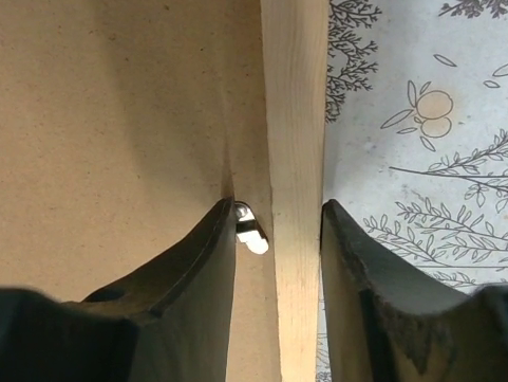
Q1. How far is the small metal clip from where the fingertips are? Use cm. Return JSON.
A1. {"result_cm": 1.6}

